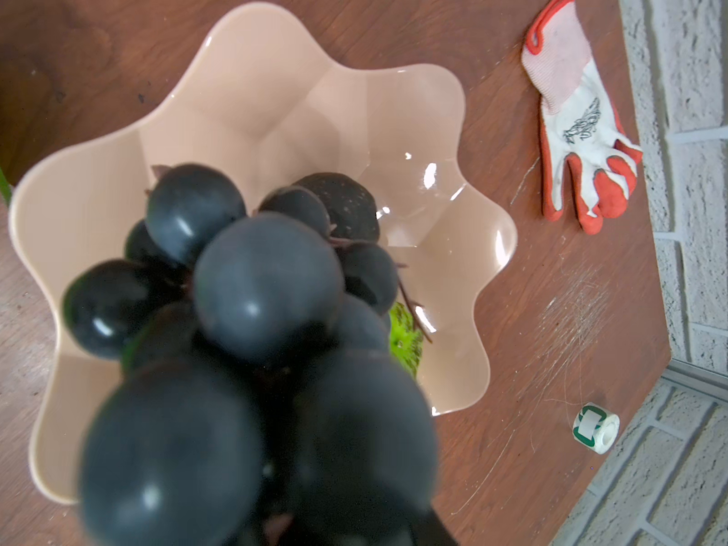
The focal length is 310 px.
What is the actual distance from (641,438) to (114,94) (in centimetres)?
77.5

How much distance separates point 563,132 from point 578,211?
0.278ft

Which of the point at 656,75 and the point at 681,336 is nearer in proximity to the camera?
the point at 656,75

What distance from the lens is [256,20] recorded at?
109 mm

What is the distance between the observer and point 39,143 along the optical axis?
0.410ft

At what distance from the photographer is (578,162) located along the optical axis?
328 mm

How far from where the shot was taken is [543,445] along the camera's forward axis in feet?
1.449

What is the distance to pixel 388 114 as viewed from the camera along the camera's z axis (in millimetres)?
168

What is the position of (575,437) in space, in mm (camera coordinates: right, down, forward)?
(297, 219, 483)

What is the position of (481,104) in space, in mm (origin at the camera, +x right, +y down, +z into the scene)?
(95, -130, 266)

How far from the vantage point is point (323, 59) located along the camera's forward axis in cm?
13.3

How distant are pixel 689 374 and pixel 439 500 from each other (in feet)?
1.687

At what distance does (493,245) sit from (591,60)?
0.237 meters

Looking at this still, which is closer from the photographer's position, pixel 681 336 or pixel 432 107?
pixel 432 107

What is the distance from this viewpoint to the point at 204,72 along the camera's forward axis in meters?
0.112

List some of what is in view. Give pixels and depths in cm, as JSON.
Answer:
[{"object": "bright green round fruit", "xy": [407, 339], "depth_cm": 17.5}]

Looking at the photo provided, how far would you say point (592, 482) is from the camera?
554 mm
